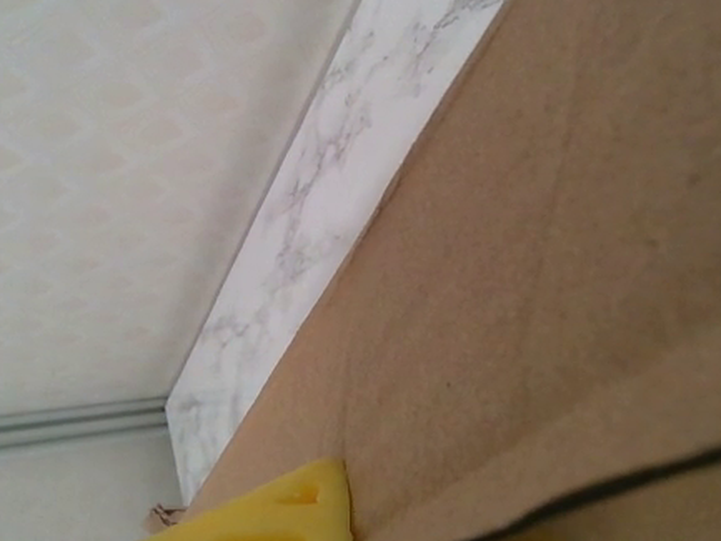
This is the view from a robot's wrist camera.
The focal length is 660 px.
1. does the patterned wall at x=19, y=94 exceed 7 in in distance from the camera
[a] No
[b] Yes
b
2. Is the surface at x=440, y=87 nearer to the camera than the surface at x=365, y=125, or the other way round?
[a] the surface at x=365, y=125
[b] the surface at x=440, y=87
b
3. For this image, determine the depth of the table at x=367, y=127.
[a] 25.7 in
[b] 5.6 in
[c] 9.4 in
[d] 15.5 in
d
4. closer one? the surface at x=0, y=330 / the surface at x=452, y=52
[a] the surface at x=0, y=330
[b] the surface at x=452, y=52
b
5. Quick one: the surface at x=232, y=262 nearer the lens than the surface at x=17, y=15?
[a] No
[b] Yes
a
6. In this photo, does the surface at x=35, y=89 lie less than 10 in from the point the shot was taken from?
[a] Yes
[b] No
b
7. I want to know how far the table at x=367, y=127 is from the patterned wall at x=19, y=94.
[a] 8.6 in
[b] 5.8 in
a
